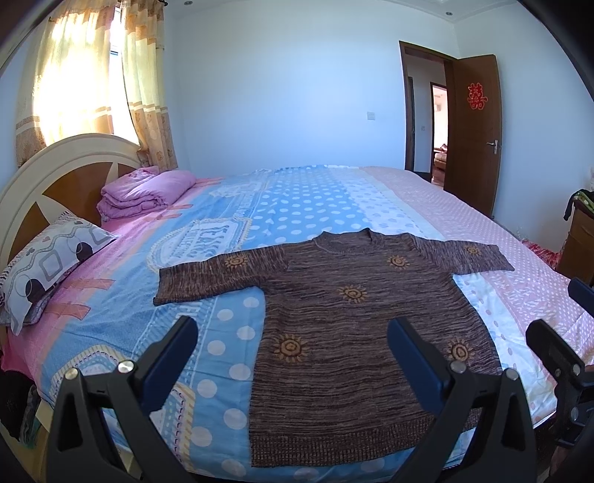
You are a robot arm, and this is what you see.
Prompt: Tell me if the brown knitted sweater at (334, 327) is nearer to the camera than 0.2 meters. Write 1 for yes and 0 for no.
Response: 0

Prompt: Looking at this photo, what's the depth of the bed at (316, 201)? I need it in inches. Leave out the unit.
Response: 34

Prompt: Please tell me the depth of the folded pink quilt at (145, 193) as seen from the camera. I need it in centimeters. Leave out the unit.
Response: 95

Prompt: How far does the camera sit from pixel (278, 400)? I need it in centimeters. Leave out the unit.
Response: 25

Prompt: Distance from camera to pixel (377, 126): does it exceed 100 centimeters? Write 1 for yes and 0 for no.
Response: 1

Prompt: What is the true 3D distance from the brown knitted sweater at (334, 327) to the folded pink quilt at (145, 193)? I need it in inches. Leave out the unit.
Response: 43

